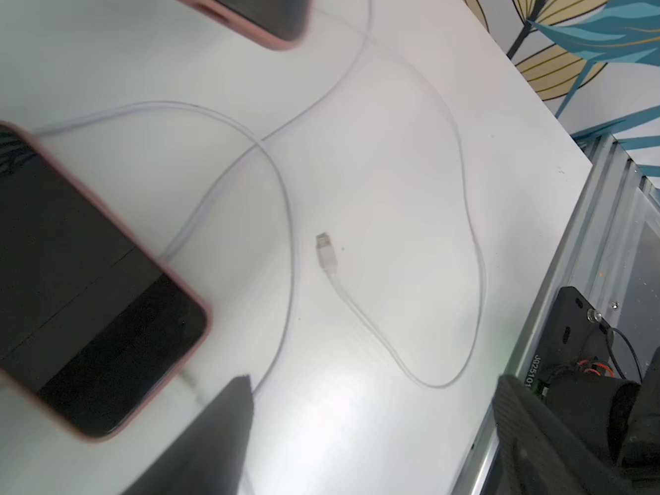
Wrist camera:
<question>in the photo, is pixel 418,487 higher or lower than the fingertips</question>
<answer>lower</answer>
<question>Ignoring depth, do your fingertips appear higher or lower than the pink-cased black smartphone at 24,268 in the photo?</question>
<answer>lower</answer>
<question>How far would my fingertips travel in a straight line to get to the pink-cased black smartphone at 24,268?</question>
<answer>around 180 mm</answer>
